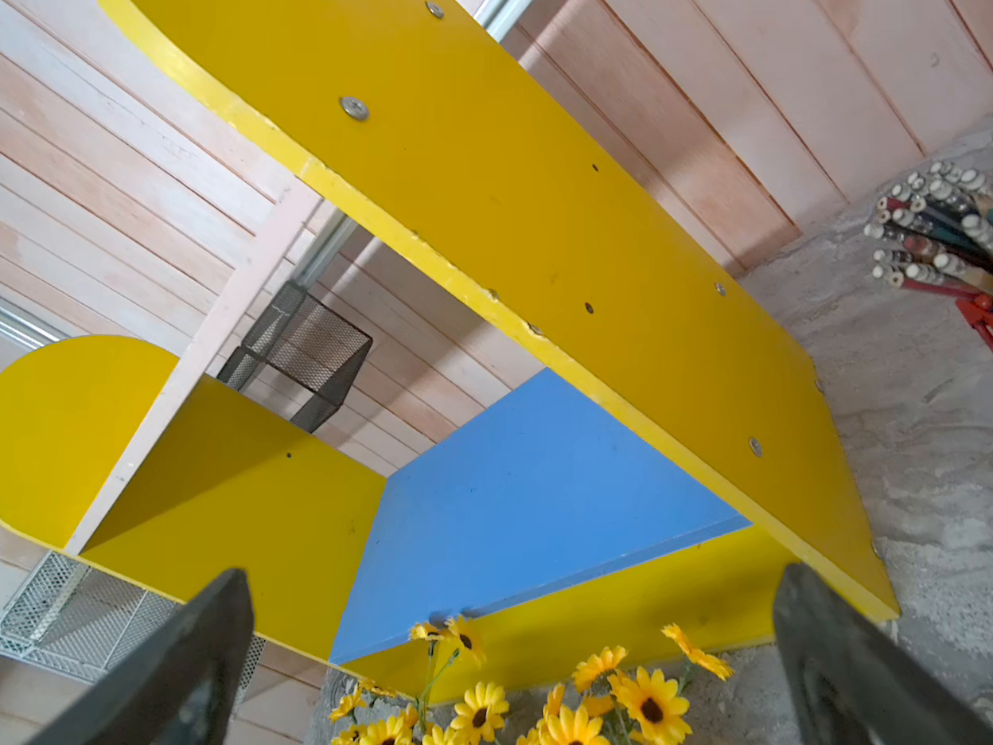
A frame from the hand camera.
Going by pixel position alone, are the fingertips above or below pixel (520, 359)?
below
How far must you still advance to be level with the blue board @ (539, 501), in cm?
25.5
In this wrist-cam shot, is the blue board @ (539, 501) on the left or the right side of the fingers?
right
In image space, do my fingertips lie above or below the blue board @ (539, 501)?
below
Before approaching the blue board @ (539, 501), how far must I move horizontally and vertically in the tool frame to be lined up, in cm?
right by 1.6 / down by 24.5
